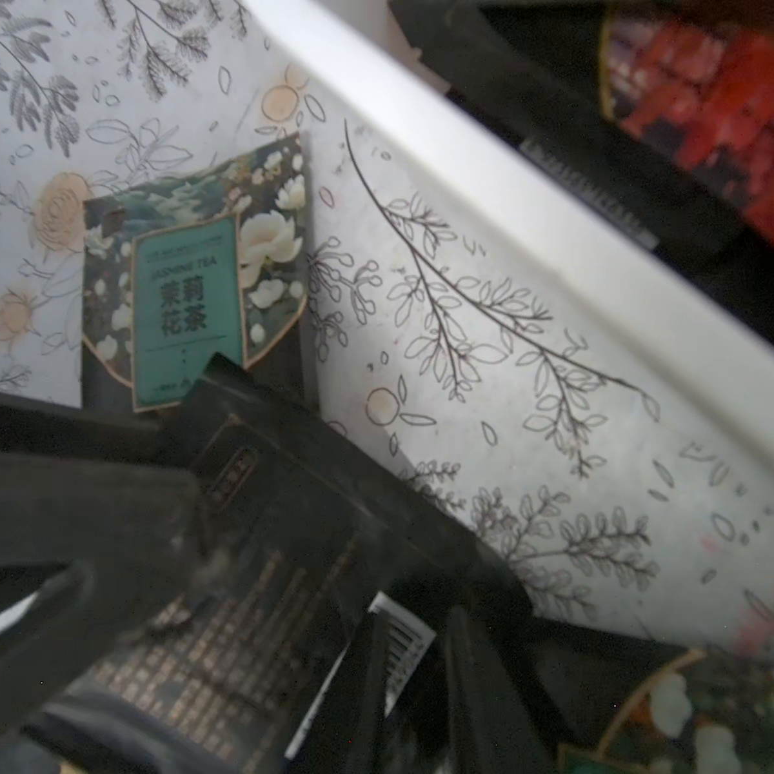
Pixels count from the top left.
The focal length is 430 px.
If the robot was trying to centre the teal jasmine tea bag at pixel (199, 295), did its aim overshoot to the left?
no
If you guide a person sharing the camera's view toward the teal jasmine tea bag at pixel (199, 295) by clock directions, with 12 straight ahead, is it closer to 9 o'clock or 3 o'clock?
9 o'clock
